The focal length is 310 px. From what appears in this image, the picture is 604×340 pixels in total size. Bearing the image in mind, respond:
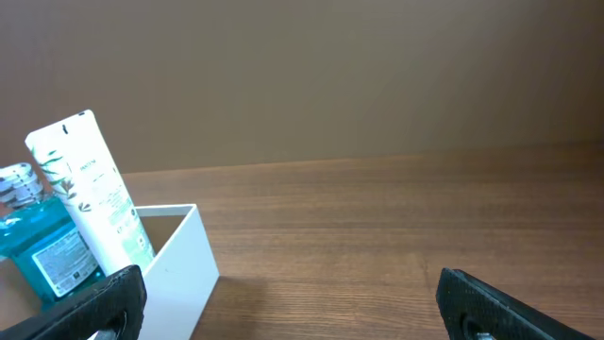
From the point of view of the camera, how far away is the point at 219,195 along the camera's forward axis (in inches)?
21.68

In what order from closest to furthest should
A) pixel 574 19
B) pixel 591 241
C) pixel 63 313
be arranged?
pixel 63 313, pixel 591 241, pixel 574 19

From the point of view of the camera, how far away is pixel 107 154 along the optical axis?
0.288 metres

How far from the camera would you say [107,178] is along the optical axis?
28.4cm

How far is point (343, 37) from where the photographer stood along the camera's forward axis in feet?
1.697

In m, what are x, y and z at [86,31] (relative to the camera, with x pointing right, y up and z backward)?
(-0.399, 0.257, -0.568)

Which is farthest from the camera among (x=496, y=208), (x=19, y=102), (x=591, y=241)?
(x=19, y=102)

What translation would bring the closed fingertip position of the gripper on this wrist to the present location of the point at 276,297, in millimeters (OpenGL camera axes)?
(-25, -102, -233)

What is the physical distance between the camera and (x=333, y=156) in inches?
24.53

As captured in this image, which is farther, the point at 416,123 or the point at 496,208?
the point at 416,123

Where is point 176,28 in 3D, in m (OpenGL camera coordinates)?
(-0.221, 0.251, -0.545)

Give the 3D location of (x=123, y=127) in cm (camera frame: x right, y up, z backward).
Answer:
(-37.9, 8.8, -65.6)

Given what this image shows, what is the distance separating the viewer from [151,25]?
54.8cm

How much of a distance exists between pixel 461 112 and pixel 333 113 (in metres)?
0.229

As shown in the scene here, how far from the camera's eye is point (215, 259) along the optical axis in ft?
1.302

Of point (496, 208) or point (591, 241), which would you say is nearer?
point (591, 241)

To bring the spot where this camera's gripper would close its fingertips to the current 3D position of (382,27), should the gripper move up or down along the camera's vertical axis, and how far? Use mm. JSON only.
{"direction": "up", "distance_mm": 267}

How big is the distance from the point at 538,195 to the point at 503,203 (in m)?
0.057

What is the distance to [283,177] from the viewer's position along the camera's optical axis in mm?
584

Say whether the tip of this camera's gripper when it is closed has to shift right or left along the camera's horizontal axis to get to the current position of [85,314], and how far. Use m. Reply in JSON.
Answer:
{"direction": "left", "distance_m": 0.048}

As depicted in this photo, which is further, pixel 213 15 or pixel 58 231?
pixel 213 15

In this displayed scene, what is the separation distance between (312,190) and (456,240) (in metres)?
0.234

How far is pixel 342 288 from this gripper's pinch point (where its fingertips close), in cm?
25.4

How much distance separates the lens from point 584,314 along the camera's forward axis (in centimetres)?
26.6

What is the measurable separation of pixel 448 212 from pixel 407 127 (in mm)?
207

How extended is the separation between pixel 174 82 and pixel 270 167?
0.250 metres

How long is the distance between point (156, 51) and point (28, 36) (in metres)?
0.257
